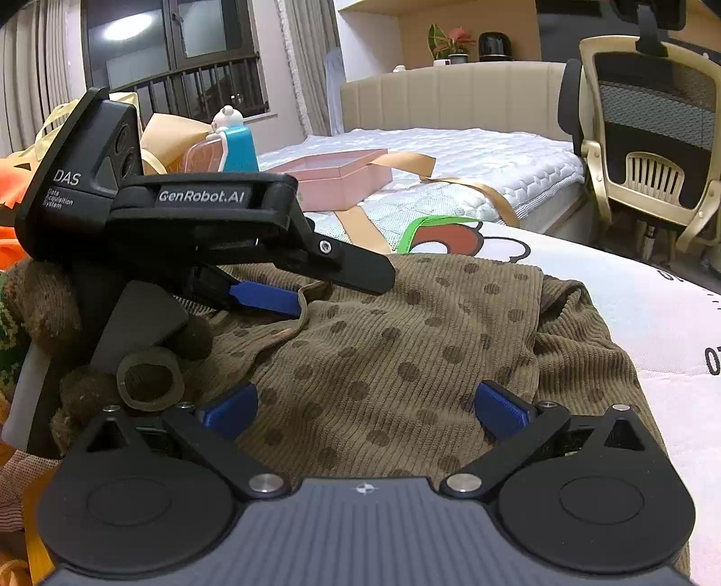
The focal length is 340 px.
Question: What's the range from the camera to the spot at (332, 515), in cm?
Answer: 4.8 cm

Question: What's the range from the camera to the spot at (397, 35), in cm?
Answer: 173.9 cm

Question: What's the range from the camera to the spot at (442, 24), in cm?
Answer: 148.0 cm

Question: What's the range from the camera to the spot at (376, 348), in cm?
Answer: 16.5 cm

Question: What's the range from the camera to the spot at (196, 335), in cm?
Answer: 15.0 cm

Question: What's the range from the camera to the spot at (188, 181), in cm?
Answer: 9.2 cm

